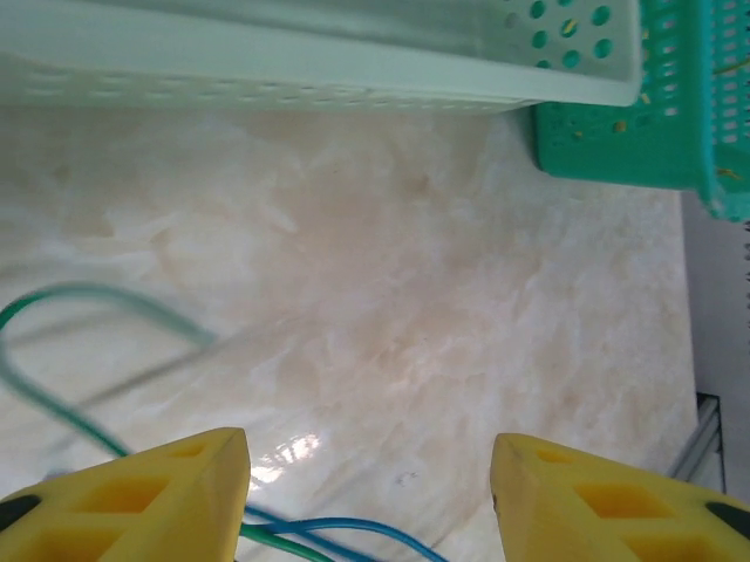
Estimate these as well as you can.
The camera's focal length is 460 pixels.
Depth-wise, along the approach, the white basket seen at <283, 63> lies in front of the fingers by four centimetres.
Relative to where the gripper currently aims, the teal basket seen at <683, 137> lies fifteen centimetres right and four centimetres up.
In the gripper's forward direction, the gap from the tips to the teal basket seen at <683, 137> measures sixteen centimetres.
The left/right gap between the gripper fingers and the white basket seen at <283, 63> measures two centimetres left.
Aiming the end effector at the white basket seen at <283, 63> requires, in the camera image, a move up.
